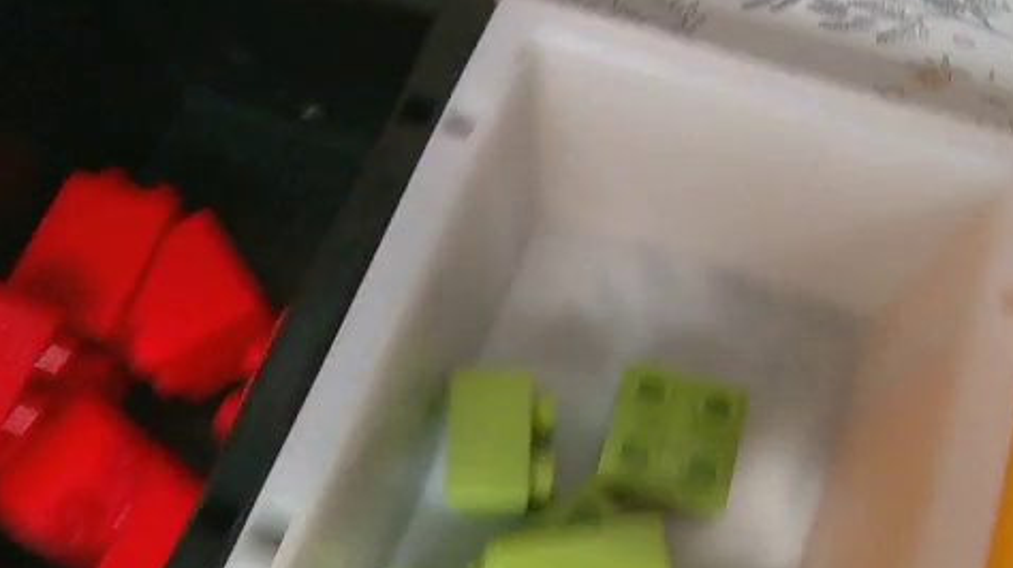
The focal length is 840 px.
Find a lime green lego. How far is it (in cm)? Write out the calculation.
Location: (674, 434)
Endpoints: (612, 424), (733, 457)
Size in pixels = sqrt((733 - 612)**2 + (457 - 424)**2) = 125 px
Physical size ~ 3.0 cm
Distance = focal length * physical size / size in pixels = 840 * 3.0 / 125 = 20.2 cm
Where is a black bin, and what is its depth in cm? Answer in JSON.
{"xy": [118, 33], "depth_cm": 22.5}
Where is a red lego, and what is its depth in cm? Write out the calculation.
Location: (86, 261)
Endpoints: (60, 308), (129, 180)
Size in pixels = sqrt((129 - 60)**2 + (308 - 180)**2) = 145 px
Physical size ~ 3.9 cm
Distance = focal length * physical size / size in pixels = 840 * 3.9 / 145 = 22.6 cm
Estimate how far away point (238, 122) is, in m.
0.26
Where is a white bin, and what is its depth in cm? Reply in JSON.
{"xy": [631, 193], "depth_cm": 22.4}
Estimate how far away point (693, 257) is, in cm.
24.2
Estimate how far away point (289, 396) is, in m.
0.15
